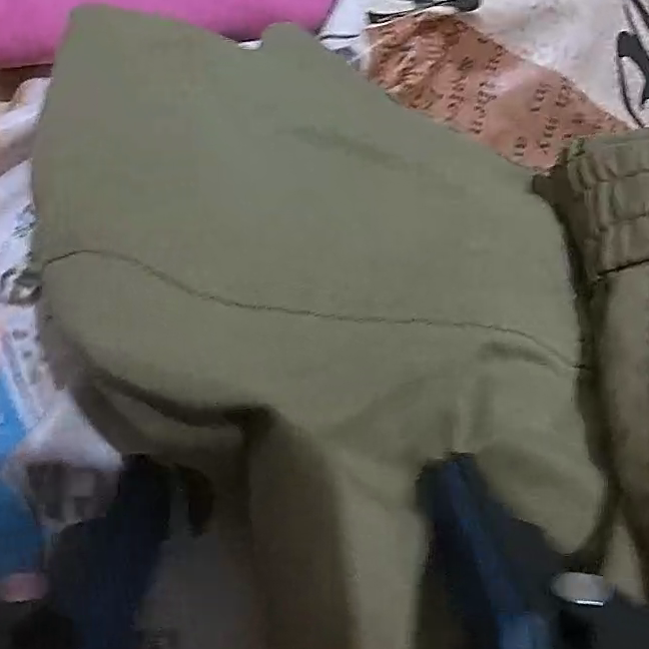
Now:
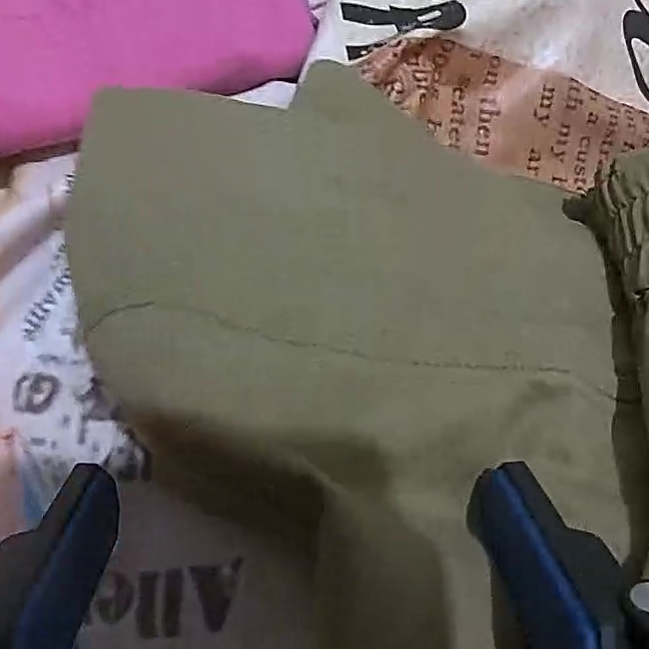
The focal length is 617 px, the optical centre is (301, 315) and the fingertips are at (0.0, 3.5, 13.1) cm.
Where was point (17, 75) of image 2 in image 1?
out of view
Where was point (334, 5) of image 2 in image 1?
out of view
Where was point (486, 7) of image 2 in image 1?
out of view
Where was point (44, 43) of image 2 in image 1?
out of view
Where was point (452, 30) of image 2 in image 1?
[466, 13]
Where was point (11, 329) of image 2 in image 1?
[0, 226]
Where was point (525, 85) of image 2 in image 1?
[522, 77]
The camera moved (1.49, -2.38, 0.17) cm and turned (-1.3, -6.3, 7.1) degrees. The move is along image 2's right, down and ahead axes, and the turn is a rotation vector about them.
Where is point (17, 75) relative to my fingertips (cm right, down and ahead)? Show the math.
In image 1: out of view, so can't triangulate
Depth ≈ 19.4 cm
Right of the camera ≈ -10.3 cm
Down from the camera ≈ -8.7 cm
From the fingertips = (right, down, depth) - fingertips = (-10.3, -8.7, 19.4) - (0.0, 3.5, 13.1) = (-10.3, -12.2, 6.3) cm
Between the fingers? no
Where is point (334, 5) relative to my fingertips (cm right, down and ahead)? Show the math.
In image 1: out of view, so can't triangulate
Depth ≈ 18.7 cm
Right of the camera ≈ 1.1 cm
Down from the camera ≈ -10.3 cm
From the fingertips = (right, down, depth) - fingertips = (1.1, -10.3, 18.7) - (0.0, 3.5, 13.1) = (1.1, -13.8, 5.6) cm
Between the fingers? no
